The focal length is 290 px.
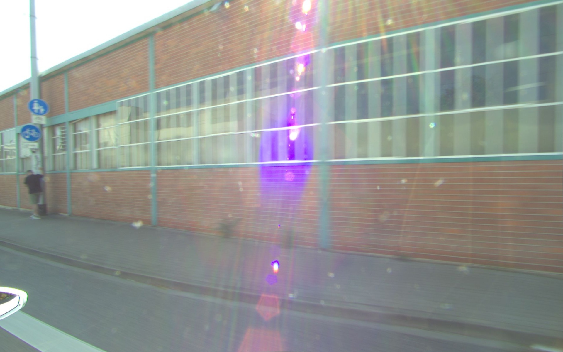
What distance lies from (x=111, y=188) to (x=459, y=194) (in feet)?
30.3

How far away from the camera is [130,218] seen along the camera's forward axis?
334 inches

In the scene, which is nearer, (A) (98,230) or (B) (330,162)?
(B) (330,162)

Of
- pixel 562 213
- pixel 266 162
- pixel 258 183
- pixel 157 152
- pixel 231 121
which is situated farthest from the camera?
pixel 157 152

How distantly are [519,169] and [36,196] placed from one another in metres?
13.5

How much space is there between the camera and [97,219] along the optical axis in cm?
938

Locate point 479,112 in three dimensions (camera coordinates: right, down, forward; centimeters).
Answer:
(289, -97, 421)

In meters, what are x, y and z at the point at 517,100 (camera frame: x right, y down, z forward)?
(3.52, -1.16, 4.31)

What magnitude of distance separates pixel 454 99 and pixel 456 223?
1.99m

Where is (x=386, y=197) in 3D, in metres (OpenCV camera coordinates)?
(1.72, 0.26, 4.76)

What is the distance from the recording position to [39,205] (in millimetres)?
10235

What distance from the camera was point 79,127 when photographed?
11606 millimetres

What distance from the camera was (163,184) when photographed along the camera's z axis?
764 centimetres

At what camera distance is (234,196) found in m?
6.34

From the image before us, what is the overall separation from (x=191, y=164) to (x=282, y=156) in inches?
140

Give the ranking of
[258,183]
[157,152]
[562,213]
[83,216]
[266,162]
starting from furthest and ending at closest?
[83,216], [157,152], [266,162], [258,183], [562,213]

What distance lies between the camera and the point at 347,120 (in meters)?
5.68

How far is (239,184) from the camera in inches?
246

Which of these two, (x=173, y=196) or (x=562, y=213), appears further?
(x=173, y=196)

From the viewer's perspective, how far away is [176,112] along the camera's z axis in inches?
286

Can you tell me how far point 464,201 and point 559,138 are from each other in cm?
142

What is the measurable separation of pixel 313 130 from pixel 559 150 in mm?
3868

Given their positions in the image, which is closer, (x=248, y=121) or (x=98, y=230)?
(x=248, y=121)
